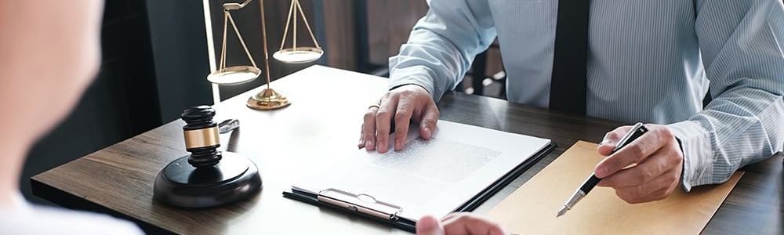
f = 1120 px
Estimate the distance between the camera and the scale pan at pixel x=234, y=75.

approx. 5.9 ft

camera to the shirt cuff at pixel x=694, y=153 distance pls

approx. 4.4 ft

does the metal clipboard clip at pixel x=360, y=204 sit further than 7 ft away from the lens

no

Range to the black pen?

approx. 4.2 ft

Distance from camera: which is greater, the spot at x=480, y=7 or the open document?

the spot at x=480, y=7

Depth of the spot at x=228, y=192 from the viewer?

approx. 4.4 ft

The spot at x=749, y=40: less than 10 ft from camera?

yes

